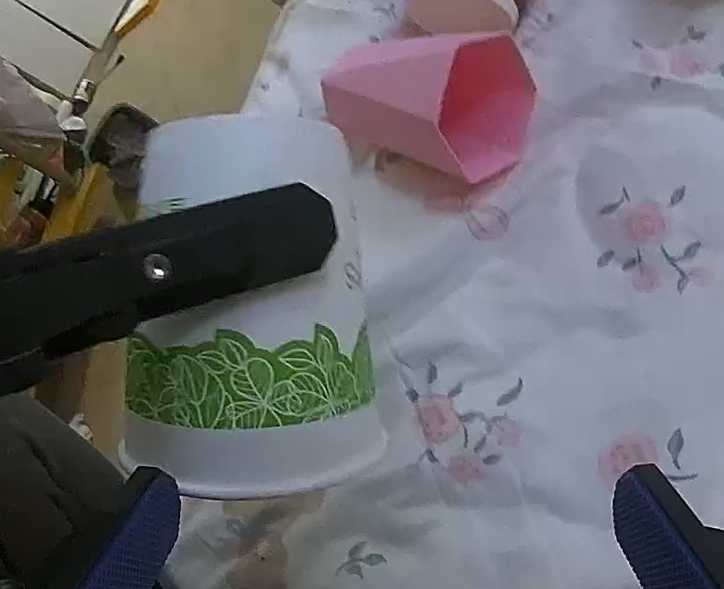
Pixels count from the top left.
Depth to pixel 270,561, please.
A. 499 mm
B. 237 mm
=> B. 237 mm
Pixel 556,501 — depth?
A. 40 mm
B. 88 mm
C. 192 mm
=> C. 192 mm
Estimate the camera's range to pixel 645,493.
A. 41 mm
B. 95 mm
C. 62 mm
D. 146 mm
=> B. 95 mm
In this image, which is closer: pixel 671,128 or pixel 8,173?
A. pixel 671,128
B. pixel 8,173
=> A. pixel 671,128
